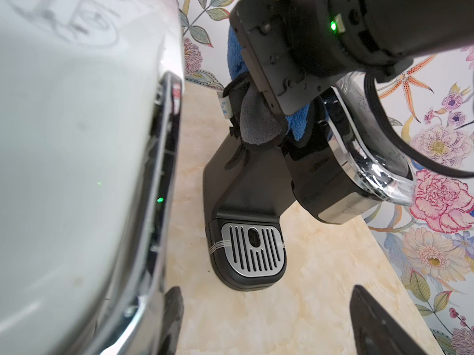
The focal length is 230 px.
<question>Depth estimate for the black coffee machine seen at (252, 182), please.</question>
<answer>I'd estimate 280 mm.</answer>
<question>Side of the black coffee machine seen at (252, 182) with respect to the end effector: left or right?</question>
<answer>Left for the black coffee machine seen at (252, 182).</answer>
